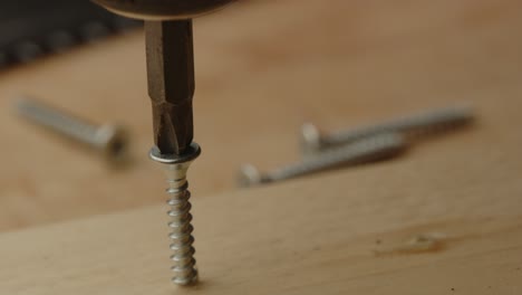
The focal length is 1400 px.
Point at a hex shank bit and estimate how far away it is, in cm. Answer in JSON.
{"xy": [171, 83], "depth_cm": 19.8}
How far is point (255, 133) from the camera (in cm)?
31.6
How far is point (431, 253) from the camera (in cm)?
22.9
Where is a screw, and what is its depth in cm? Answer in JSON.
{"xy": [398, 126], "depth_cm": 31.0}
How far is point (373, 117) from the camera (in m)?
0.32
